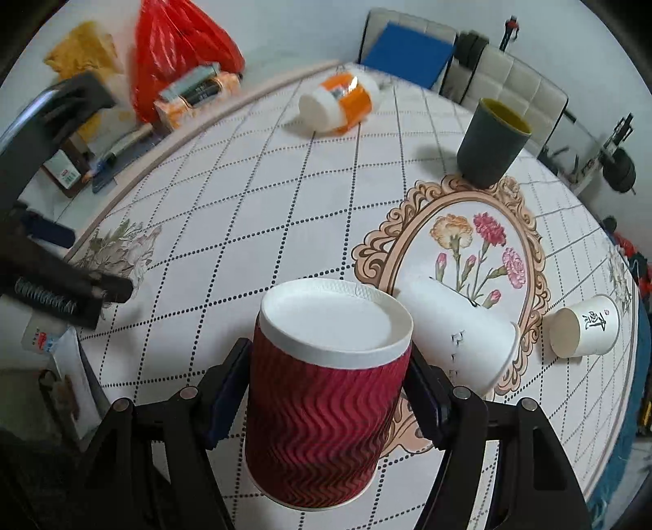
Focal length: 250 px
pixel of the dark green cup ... <493, 143>
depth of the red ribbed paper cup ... 7.5 cm
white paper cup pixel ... <461, 338>
